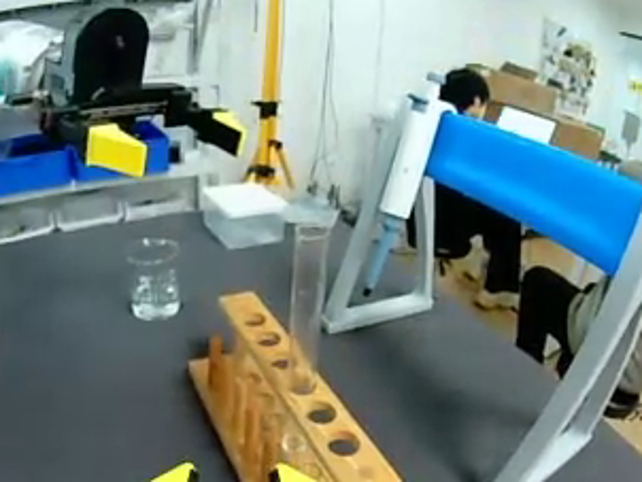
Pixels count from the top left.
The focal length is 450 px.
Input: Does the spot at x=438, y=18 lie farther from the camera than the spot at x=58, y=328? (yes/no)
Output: Yes.
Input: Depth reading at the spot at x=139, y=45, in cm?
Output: It's about 32.2 centimetres away.
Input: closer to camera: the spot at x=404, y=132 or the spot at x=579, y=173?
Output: That's the spot at x=579, y=173.
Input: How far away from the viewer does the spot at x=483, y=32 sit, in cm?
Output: Its depth is about 326.6 centimetres.
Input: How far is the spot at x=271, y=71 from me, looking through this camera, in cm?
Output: About 192.0 centimetres from the camera.
